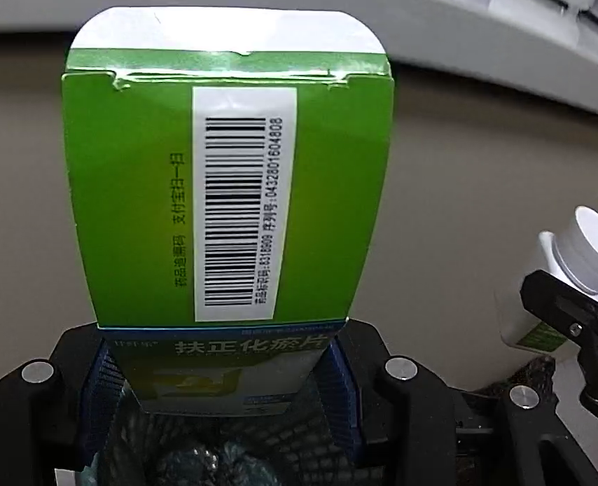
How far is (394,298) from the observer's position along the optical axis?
42.1cm

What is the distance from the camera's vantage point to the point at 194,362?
0.292 ft

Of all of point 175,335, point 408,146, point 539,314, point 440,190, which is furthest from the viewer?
point 440,190

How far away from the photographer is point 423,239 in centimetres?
35.5

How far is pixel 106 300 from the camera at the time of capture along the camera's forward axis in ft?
0.221

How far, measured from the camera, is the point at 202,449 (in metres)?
0.536

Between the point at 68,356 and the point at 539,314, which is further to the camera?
the point at 539,314

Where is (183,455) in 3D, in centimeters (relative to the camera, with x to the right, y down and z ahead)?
(-14.3, 29.5, 52.3)

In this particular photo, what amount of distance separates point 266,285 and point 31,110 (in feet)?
0.628

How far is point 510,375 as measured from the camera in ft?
2.927

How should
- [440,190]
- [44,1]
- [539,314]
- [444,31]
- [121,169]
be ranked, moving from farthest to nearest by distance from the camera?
1. [440,190]
2. [444,31]
3. [539,314]
4. [44,1]
5. [121,169]

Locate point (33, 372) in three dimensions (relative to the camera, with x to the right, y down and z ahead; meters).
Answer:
(-0.050, 0.027, 0.069)

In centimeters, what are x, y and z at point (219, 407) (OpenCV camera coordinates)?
(-2.2, 4.9, 12.0)

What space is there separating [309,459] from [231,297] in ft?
1.562

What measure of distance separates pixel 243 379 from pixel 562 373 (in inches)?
44.94

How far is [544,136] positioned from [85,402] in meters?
0.339

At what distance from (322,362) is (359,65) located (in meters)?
0.068

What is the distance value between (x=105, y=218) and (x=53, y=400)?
0.131ft

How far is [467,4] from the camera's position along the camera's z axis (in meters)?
0.187

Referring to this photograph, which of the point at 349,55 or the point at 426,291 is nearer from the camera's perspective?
the point at 349,55

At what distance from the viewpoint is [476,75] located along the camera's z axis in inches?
8.71

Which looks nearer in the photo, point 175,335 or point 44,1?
point 175,335

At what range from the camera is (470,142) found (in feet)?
0.918
